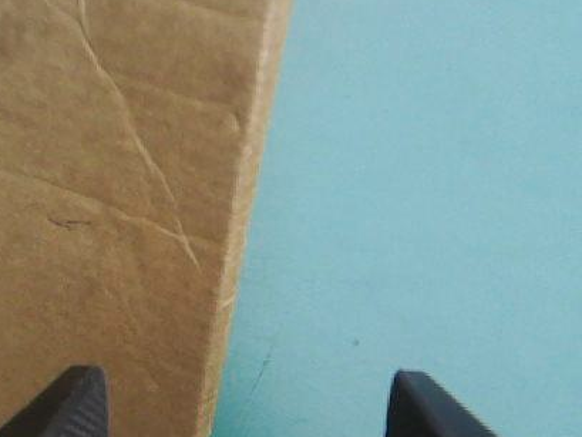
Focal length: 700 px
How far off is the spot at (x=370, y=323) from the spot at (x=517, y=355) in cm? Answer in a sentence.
The distance separating the spot at (x=517, y=355) and the spot at (x=370, y=323) is roughly 6.1 centimetres.

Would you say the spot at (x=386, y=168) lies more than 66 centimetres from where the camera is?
Nope

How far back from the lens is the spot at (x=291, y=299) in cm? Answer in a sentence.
The z-distance from the camera to the spot at (x=291, y=299) is 28.6 centimetres.

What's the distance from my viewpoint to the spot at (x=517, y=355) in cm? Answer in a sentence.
The estimated depth of the spot at (x=517, y=355) from the camera is 29.4 centimetres.

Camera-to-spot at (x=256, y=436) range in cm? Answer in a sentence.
The distance between the lens and the spot at (x=256, y=436) is 27.0 centimetres.

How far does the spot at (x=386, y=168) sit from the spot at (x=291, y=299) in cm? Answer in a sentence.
The distance separating the spot at (x=291, y=299) and the spot at (x=386, y=168) is roughly 7.1 centimetres.

